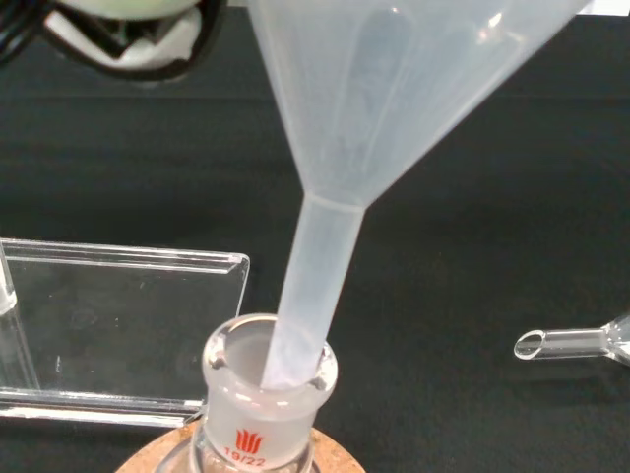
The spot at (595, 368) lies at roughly 248mm from the camera.
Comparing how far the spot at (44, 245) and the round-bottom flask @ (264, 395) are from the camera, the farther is the spot at (44, 245).
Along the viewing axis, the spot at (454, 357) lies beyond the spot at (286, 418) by 138mm.
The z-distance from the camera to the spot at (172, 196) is 352mm.
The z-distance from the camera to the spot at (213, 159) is 393mm.
